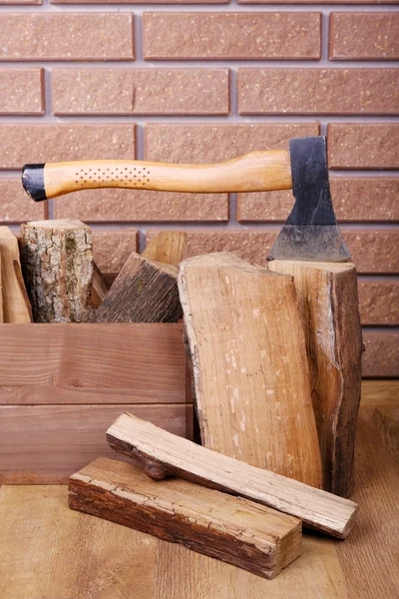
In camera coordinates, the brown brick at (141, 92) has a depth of 1.6 meters.
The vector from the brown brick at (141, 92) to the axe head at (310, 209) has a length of 0.4 meters.
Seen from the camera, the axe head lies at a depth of 1.3 meters.
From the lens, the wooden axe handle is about 1.3 meters away.
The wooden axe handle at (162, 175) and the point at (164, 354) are 0.2 meters apart.
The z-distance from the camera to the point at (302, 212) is 1.3 meters.
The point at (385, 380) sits 1.7 meters from the camera.
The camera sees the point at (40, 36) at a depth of 1.6 meters.
